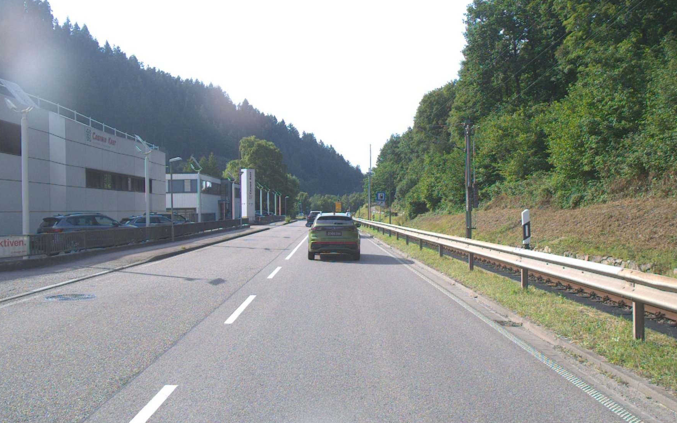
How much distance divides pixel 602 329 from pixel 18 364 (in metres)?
6.35

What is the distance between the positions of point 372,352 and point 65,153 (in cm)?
3479

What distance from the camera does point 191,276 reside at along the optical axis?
14492 millimetres

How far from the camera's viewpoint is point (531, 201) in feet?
145

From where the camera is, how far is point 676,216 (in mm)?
22130

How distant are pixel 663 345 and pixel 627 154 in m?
27.4

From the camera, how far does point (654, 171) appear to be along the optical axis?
2797 centimetres

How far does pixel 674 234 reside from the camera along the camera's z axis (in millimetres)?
20885

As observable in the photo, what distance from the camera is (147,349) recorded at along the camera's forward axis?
6.84m

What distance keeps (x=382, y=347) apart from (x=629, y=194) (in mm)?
26588

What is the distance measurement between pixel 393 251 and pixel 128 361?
18470 millimetres

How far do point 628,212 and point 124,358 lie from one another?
79.3ft

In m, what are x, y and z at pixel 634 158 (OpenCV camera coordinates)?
(13.85, -2.38, 28.96)

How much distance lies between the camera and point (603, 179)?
108 feet

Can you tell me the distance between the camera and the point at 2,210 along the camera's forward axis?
29218 mm

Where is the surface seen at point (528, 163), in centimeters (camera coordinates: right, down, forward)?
(1540, -374, 5017)

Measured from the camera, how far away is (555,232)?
31.0 m

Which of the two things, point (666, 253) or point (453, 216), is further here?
point (453, 216)

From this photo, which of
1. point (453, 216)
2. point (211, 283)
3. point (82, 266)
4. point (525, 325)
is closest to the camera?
point (525, 325)

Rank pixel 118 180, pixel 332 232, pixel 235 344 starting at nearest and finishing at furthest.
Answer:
pixel 235 344
pixel 332 232
pixel 118 180

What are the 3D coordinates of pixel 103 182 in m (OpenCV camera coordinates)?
(-16.55, -1.96, 43.94)

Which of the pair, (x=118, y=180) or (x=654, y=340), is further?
(x=118, y=180)

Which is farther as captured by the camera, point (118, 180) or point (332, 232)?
point (118, 180)
